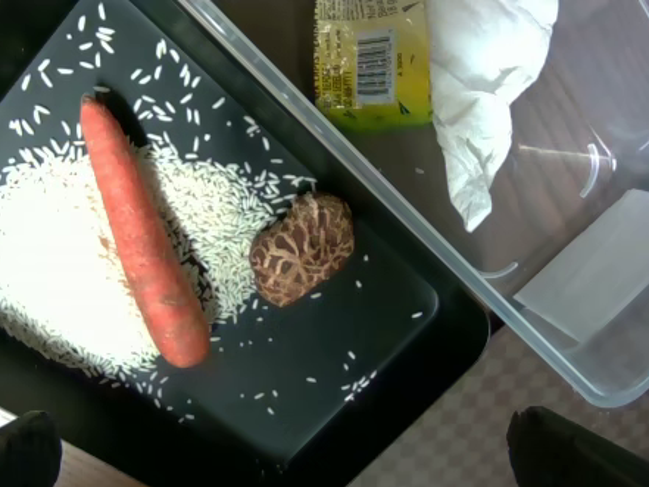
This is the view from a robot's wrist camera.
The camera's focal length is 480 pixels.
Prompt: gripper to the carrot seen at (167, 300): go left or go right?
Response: Left

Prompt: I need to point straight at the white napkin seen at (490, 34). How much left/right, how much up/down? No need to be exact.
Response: Right 9 cm; up 7 cm

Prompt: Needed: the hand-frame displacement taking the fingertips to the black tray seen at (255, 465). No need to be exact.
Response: Left 2 cm; down 18 cm; forward 15 cm

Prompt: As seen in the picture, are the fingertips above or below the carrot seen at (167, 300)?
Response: Below

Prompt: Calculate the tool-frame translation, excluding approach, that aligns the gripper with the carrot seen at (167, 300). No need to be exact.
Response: Left 6 cm; down 4 cm

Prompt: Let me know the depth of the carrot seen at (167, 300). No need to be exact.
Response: 23 cm

